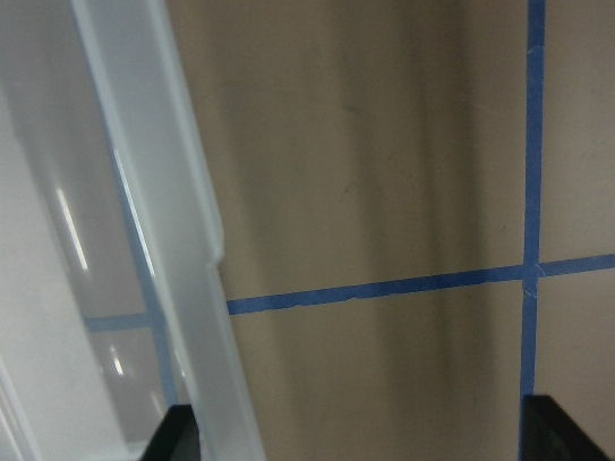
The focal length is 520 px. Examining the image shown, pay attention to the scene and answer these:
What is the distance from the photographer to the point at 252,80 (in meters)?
0.29

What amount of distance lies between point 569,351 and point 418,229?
142mm

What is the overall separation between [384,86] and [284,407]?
21.7 centimetres

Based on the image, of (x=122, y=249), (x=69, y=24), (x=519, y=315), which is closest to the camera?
(x=69, y=24)

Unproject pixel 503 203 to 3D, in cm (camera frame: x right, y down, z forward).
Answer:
(12.0, -1.7, 31.6)

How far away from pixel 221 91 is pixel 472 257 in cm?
18.2

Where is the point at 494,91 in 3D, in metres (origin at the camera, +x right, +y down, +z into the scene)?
(0.107, -0.080, 0.294)

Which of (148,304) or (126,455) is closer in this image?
(148,304)

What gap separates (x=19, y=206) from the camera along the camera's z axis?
30.0 cm

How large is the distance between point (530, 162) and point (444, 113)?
0.204 ft

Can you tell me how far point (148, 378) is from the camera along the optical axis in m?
0.34

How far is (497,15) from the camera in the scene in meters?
0.28

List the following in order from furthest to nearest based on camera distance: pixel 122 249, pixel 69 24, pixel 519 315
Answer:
pixel 519 315 > pixel 122 249 > pixel 69 24

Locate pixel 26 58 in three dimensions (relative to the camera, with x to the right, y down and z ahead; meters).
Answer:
(-0.147, -0.090, 0.276)

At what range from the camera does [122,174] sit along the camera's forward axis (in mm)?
299

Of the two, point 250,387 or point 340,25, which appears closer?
point 340,25

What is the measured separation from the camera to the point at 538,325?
13.58 inches

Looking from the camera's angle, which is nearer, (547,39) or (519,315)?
(547,39)

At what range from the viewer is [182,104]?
288 mm

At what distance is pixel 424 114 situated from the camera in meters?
0.30

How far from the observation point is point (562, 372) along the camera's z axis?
35.8 cm

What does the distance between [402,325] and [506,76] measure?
0.17 m

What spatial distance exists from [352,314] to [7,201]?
0.21m
